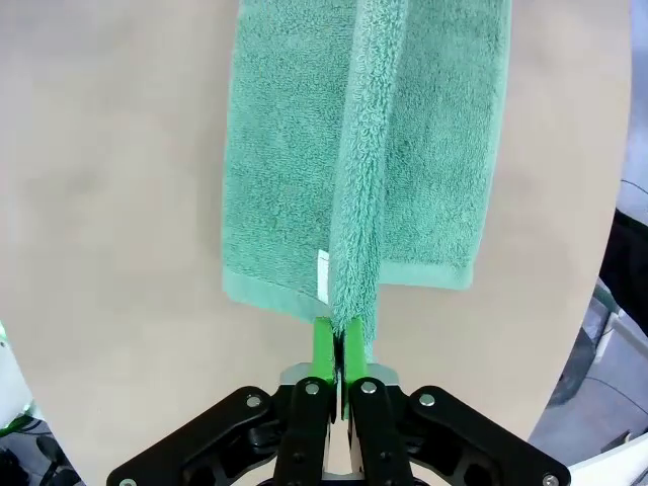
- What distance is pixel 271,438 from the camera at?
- That's 9.9 cm.
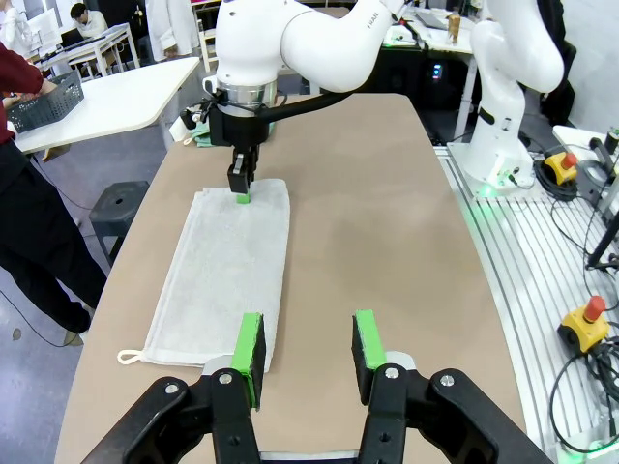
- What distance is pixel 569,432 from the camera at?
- That's 40.9 cm.
